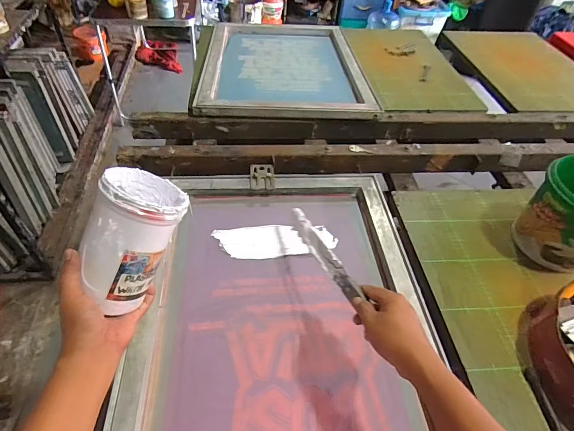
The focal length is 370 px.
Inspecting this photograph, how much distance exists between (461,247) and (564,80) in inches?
36.92

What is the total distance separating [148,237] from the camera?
1.311 feet

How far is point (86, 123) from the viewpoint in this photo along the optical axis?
2146 millimetres

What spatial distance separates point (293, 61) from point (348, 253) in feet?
2.438

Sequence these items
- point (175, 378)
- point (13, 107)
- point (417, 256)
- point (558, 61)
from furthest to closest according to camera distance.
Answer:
point (13, 107) > point (558, 61) > point (417, 256) > point (175, 378)

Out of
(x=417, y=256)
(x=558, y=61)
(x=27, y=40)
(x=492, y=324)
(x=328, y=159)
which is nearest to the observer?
(x=492, y=324)

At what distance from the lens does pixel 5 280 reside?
1.511 metres

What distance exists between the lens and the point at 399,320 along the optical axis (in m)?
0.426

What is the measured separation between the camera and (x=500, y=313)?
65.2cm

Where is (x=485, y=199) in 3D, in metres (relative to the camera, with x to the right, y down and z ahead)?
(0.443, -0.036, 0.843)

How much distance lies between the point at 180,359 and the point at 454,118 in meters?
0.899

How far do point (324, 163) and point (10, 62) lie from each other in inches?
61.87

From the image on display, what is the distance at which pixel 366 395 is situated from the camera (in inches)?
21.16

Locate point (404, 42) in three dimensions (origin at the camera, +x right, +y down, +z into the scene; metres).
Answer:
(0.435, -0.642, 1.385)

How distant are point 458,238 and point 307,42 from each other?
882 millimetres

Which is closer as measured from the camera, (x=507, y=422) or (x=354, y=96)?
(x=507, y=422)

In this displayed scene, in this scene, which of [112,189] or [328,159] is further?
[328,159]

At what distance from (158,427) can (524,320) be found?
0.613 meters

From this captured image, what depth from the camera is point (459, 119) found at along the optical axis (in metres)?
0.997

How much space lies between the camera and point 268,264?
0.680 m

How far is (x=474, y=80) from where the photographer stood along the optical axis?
130.1 cm

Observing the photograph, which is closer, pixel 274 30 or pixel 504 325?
pixel 504 325

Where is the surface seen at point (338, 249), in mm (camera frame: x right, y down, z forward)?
(98, 66, 711)
